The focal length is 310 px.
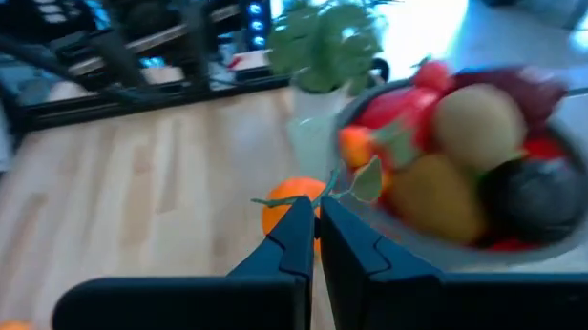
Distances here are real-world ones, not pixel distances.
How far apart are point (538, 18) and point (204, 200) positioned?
3516 mm

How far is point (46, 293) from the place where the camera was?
407mm

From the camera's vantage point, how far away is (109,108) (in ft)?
2.134

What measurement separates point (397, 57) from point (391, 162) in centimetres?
247.0

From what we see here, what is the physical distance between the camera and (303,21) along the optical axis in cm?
44.2

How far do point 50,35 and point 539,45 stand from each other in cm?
328.0

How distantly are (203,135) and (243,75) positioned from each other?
190 millimetres

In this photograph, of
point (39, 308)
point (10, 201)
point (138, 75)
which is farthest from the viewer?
point (10, 201)

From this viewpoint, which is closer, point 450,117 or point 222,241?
point 450,117

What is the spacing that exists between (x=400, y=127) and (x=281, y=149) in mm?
350

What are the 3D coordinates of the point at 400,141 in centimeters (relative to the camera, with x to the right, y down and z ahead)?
(7.9, -1.7, 23.1)

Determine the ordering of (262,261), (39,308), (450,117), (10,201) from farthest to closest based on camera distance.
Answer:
1. (10,201)
2. (39,308)
3. (450,117)
4. (262,261)

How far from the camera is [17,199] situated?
51.6 centimetres

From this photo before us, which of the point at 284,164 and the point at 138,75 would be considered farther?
the point at 284,164

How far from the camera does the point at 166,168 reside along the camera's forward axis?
0.550 meters

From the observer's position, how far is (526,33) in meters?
2.574

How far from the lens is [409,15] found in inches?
115.17

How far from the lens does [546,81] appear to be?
236 mm

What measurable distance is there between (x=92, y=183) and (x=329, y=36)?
464mm

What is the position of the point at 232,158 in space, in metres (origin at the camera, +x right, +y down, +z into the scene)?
(-0.111, -0.011, 0.559)

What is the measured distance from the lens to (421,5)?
3074mm

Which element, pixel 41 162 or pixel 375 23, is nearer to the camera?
pixel 375 23

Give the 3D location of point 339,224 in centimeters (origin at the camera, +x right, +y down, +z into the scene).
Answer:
(1.2, 1.6, 8.3)
